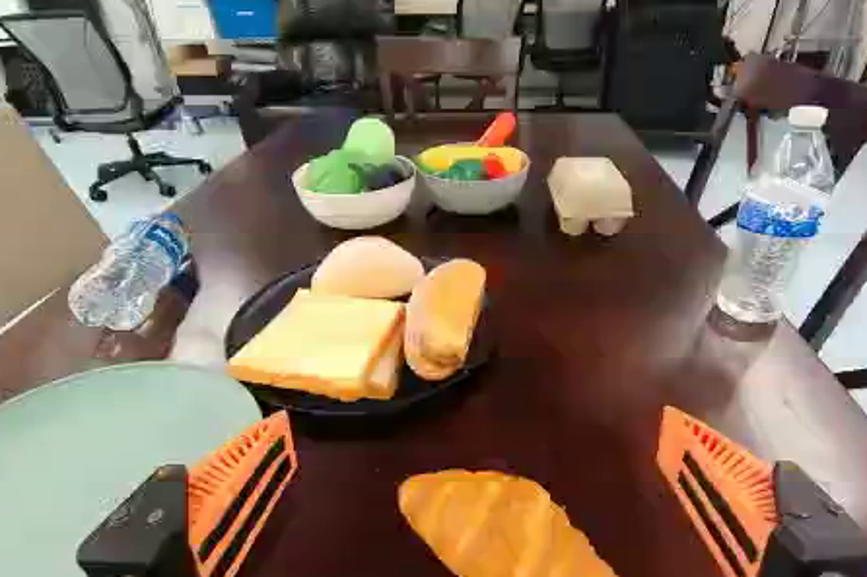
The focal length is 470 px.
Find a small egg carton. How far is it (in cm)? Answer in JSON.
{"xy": [588, 187], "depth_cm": 58.8}
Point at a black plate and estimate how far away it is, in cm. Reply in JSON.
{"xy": [273, 296], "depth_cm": 49.1}
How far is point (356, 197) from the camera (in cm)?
57.5
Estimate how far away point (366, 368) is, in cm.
36.2
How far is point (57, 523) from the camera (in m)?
0.293
